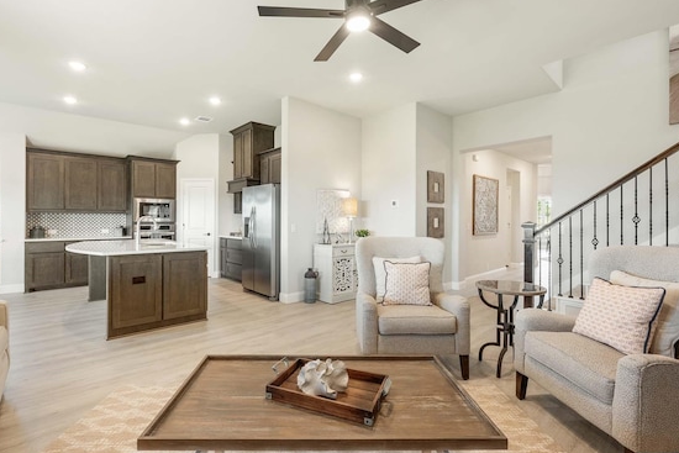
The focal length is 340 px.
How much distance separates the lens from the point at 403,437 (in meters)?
1.23

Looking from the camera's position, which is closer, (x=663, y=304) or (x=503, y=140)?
(x=663, y=304)

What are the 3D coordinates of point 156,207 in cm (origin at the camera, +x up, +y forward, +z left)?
(38, 668, 374)

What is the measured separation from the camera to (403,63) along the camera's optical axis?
3898mm

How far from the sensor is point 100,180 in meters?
6.21

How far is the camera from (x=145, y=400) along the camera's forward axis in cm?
222

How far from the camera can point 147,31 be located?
3.06 m

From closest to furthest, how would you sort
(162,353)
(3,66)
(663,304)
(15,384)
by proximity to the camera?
1. (663,304)
2. (15,384)
3. (162,353)
4. (3,66)

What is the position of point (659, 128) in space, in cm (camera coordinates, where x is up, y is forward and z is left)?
(116, 419, -376)

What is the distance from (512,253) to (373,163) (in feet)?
16.9

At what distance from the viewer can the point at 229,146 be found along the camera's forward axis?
23.1ft

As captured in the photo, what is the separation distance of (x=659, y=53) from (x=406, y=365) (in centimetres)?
493

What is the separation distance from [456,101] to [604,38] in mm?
2003

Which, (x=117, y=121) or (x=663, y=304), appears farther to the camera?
(x=117, y=121)

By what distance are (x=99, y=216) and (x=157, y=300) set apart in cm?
406

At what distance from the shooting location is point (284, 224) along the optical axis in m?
4.95

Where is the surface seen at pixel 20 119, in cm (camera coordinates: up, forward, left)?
(173, 513, 515)

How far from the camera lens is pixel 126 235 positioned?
263 inches

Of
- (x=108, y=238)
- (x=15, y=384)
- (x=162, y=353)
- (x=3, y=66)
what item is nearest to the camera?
(x=15, y=384)

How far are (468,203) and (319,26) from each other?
463cm

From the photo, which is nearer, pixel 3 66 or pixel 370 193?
pixel 3 66

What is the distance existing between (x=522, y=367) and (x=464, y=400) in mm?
1103

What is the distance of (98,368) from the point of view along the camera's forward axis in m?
2.68
